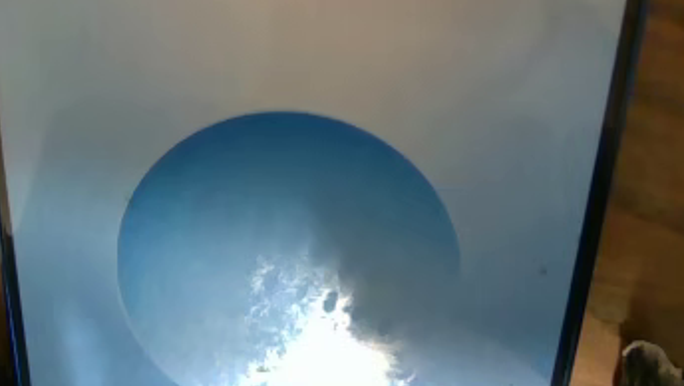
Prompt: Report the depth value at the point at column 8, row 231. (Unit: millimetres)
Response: 83 mm

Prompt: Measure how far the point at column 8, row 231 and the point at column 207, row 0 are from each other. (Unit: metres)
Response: 0.041 m

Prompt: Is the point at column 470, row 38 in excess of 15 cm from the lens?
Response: no

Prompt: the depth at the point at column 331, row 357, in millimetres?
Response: 88 mm

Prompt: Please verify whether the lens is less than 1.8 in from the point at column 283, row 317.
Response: no

